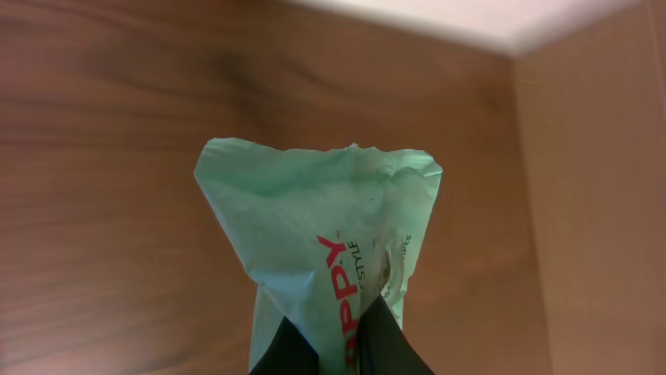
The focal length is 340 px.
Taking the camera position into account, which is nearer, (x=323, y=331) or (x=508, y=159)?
(x=323, y=331)

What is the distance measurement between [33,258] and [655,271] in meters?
0.627

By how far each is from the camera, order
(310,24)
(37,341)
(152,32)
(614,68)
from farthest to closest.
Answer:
(614,68) → (310,24) → (152,32) → (37,341)

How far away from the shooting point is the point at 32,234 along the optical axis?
23.8 cm

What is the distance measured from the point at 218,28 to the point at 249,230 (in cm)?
30.3

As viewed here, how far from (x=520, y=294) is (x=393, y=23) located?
0.433 m

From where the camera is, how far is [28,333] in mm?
232

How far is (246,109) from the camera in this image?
32.6 cm

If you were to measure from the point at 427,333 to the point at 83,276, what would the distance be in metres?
0.359

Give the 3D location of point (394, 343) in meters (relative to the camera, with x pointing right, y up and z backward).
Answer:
(0.012, -0.028, -0.061)

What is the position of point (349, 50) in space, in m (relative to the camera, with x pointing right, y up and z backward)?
(0.023, 0.159, -0.395)

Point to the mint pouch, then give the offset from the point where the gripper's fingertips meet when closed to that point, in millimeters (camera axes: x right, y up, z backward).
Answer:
[311, 218], offset (-4, 27, 12)

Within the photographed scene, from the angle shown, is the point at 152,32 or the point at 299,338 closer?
the point at 299,338

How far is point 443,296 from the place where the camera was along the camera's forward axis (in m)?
0.429

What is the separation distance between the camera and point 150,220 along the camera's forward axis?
27.6 cm

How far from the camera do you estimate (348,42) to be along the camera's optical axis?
0.397m

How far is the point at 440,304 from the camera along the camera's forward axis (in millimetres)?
425

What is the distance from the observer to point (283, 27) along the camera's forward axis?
1.167ft
